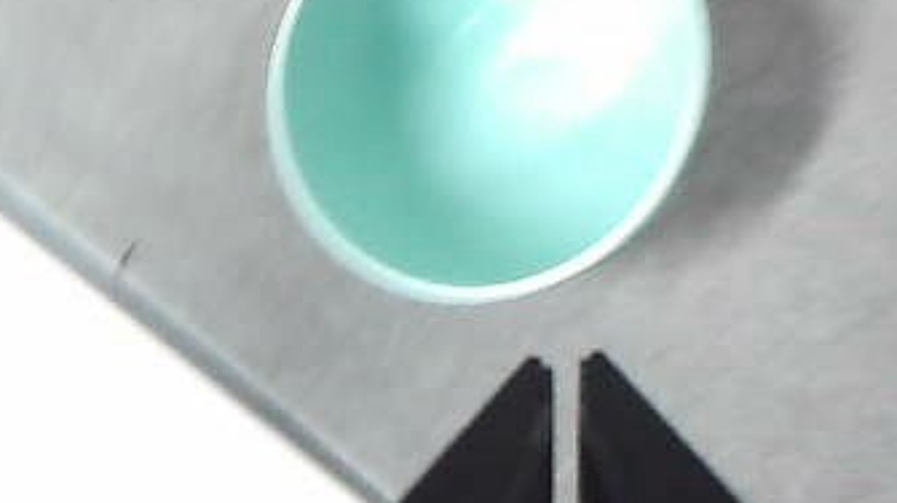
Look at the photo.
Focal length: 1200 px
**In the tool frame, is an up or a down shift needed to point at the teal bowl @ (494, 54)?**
Down.

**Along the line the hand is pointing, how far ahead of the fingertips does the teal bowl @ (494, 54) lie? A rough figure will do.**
About 25 cm.

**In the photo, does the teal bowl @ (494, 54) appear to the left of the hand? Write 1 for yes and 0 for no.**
1

